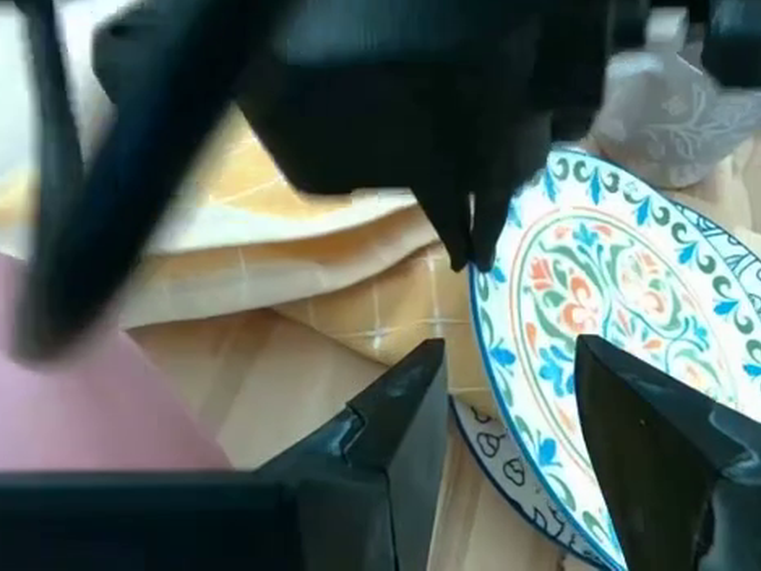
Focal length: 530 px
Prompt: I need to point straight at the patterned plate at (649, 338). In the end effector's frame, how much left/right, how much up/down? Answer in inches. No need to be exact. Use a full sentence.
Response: Aligning the claw with the patterned plate at (649, 338) in gripper coordinates takes 3 inches to the right and 3 inches down.

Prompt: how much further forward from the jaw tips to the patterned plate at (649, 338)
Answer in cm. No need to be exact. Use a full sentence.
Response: Measured along the approach axis, the fingertips are short of the patterned plate at (649, 338) by 15 centimeters.

